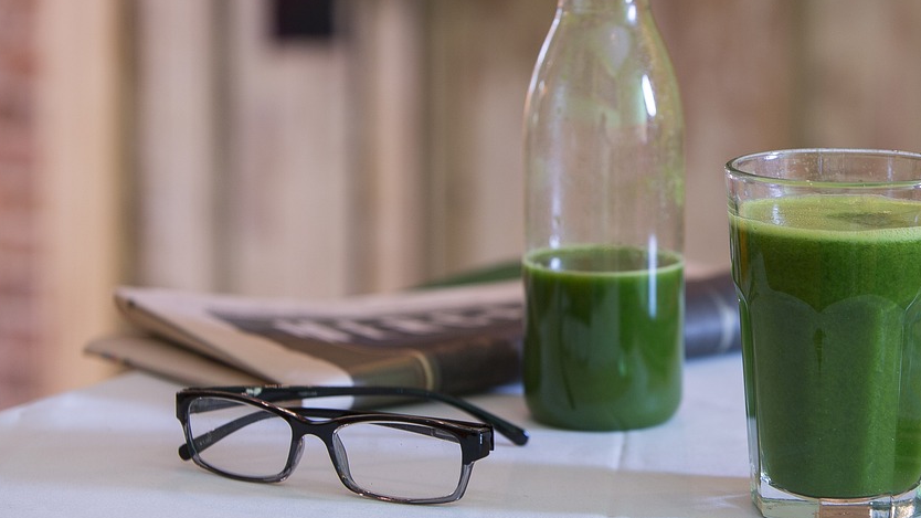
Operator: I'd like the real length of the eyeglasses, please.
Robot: roughly 134 mm
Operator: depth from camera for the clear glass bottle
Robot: roughly 874 mm
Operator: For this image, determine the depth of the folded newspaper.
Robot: roughly 921 mm
